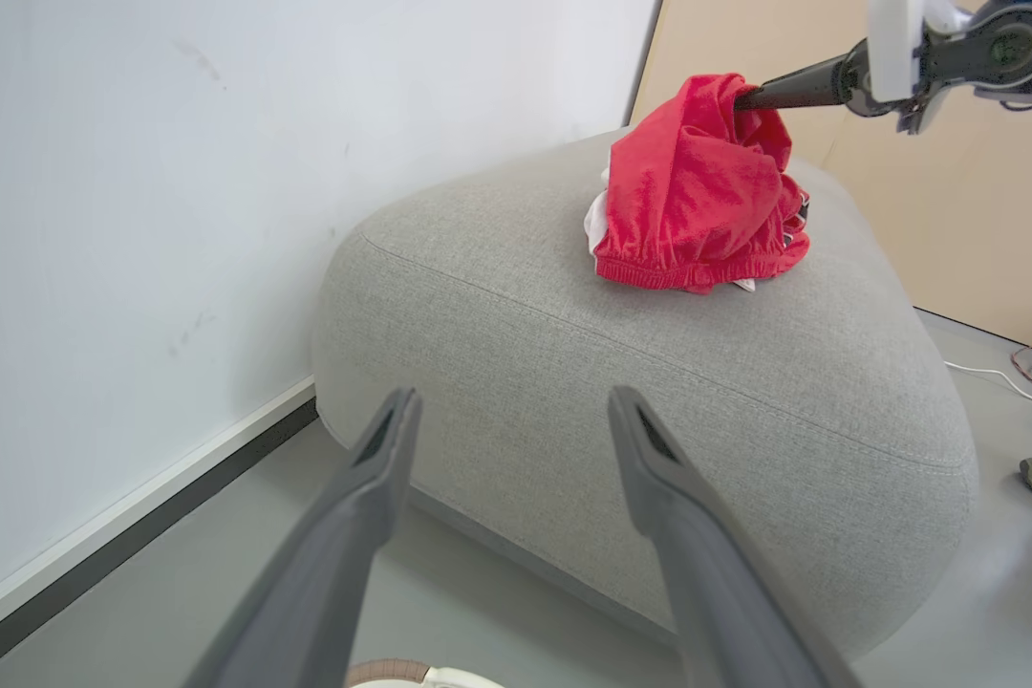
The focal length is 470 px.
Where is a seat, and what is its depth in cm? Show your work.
Position in the image: (560, 382)
Opposite edges: (386, 207), (963, 532)
Size in pixels = sqrt((963 - 386)^2 + (532 - 207)^2) = 662 px
True size: about 51.2 cm
Depth = focal length * true size / size in pixels = 470 * 51.2 / 662 = 36.4 cm
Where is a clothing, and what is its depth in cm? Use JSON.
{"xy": [698, 190], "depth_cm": 32.4}
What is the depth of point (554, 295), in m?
0.361
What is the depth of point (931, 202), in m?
1.192
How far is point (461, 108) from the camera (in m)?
0.689
